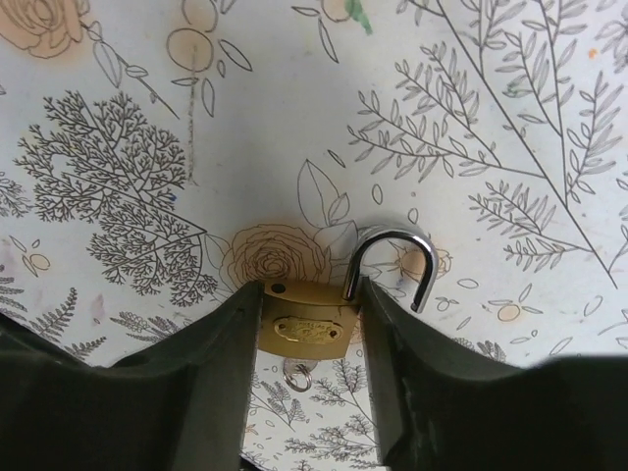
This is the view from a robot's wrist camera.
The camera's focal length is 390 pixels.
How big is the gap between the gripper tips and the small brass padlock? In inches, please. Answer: 0.5 inches
